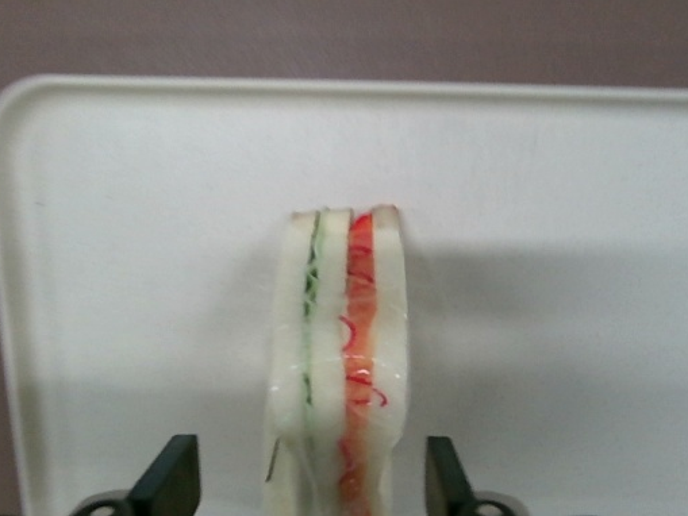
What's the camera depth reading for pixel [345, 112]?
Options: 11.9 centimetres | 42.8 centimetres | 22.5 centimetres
22.5 centimetres
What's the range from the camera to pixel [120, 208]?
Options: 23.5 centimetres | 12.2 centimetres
23.5 centimetres
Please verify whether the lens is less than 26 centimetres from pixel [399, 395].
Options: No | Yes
Yes
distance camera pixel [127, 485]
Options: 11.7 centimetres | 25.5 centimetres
25.5 centimetres
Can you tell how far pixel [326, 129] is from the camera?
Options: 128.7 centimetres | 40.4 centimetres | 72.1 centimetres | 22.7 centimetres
22.7 centimetres
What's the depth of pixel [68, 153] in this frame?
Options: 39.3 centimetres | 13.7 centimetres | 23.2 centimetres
23.2 centimetres
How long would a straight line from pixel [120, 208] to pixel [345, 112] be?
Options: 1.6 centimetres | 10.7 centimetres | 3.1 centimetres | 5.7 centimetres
10.7 centimetres
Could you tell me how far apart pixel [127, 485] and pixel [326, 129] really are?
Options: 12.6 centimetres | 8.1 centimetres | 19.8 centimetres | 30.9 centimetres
19.8 centimetres
